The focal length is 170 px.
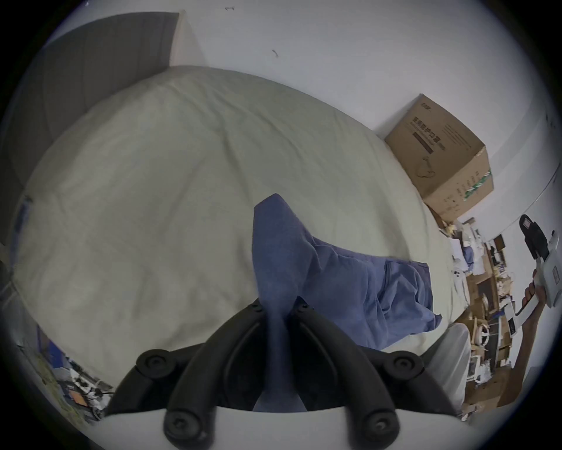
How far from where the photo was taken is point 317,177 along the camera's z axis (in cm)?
33.3

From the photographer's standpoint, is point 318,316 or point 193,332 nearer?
point 318,316

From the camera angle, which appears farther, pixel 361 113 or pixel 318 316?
pixel 361 113

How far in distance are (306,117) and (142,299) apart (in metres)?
0.651

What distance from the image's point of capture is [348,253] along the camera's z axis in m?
0.259

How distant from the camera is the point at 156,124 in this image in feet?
0.802

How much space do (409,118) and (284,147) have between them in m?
1.115

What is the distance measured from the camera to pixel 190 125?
0.902ft

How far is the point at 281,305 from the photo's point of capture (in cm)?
9.8

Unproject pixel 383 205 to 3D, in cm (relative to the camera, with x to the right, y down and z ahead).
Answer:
(27.8, -5.6, 40.0)

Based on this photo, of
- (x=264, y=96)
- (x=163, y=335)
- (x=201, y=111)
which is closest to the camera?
(x=163, y=335)

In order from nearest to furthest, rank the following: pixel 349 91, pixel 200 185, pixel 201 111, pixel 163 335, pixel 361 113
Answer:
pixel 163 335 < pixel 200 185 < pixel 201 111 < pixel 349 91 < pixel 361 113

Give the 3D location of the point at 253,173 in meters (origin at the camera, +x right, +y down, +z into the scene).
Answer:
(-0.047, -0.088, 0.268)

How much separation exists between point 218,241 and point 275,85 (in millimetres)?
897

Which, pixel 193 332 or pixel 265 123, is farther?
pixel 265 123

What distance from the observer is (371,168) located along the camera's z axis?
0.494 m

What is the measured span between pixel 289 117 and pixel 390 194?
0.409 meters

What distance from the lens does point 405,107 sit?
74.7cm

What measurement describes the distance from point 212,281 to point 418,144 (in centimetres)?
119.3

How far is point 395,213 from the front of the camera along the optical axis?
41.6 cm

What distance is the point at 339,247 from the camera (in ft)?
0.851

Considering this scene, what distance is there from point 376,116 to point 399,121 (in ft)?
0.653

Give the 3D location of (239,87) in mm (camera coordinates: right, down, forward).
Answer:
(-160, -532, 483)
